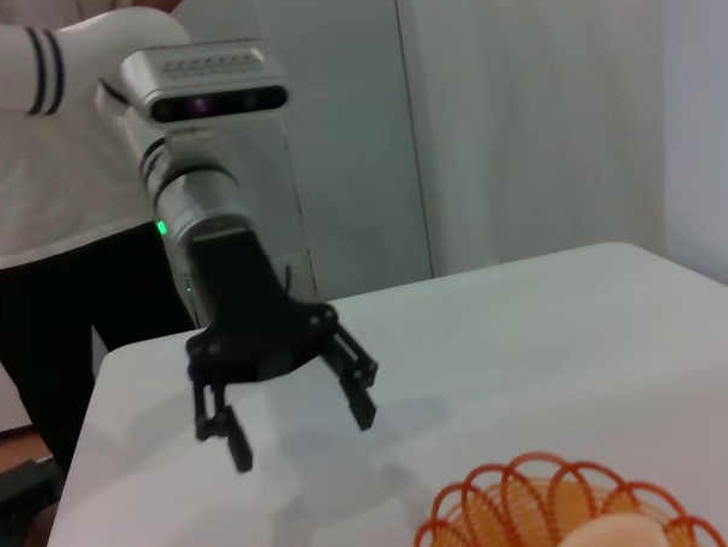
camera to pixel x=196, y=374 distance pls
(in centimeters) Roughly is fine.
Pixel x=196, y=374 lies at roughly 40 cm from the camera.
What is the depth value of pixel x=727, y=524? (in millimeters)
The depth of pixel x=727, y=524 is 404 mm.
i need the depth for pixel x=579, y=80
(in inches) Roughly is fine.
The z-distance from the camera to pixel x=579, y=80 is 38 in.
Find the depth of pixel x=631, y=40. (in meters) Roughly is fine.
The distance between the lens and pixel x=631, y=40 is 0.84 m.
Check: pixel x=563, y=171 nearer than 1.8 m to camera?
yes
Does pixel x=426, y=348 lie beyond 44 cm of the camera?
yes
